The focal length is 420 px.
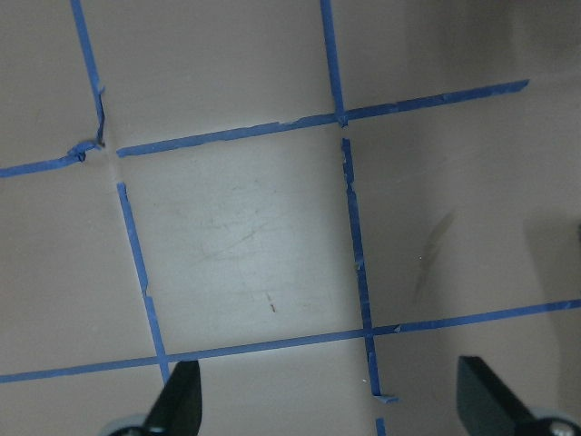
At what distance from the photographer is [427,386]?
0.487 metres

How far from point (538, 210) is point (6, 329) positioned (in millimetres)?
607

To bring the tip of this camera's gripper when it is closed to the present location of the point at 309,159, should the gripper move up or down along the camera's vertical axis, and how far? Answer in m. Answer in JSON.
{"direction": "up", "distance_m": 0.120}

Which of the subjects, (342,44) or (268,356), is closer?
(342,44)

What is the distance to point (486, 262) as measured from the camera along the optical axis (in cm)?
45.2

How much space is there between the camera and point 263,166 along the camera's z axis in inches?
17.23

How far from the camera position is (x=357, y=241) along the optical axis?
1.483 feet

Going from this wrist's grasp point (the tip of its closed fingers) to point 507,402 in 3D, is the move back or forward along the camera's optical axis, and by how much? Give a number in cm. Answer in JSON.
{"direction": "back", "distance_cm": 4.6}

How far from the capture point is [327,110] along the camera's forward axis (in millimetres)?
423

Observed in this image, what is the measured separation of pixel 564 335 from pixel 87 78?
578 mm

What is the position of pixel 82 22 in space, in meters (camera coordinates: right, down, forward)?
(-0.207, -0.193, 0.411)

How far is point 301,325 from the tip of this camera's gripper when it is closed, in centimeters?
32.1

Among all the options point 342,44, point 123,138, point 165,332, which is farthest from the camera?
point 165,332

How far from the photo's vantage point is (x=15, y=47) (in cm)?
41.8

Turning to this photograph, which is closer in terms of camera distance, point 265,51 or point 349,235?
point 265,51

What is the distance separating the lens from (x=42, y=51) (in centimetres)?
41.8

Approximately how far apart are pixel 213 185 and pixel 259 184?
48 millimetres

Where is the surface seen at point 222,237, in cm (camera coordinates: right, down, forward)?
(-7.6, 1.9, 45.6)

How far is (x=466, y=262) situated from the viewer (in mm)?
453

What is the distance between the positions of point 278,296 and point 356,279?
0.290 ft

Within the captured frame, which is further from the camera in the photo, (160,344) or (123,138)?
(160,344)

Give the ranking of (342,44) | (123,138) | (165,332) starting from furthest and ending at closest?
1. (165,332)
2. (123,138)
3. (342,44)

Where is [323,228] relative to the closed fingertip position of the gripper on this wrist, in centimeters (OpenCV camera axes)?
(2.0, -4.8, 29.0)

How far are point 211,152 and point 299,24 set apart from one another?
5.97 inches

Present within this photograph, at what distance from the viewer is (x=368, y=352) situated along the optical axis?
1.576 ft

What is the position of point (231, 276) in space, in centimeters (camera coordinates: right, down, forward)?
(-6.7, 6.3, 46.6)

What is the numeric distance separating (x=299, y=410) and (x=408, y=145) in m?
0.328
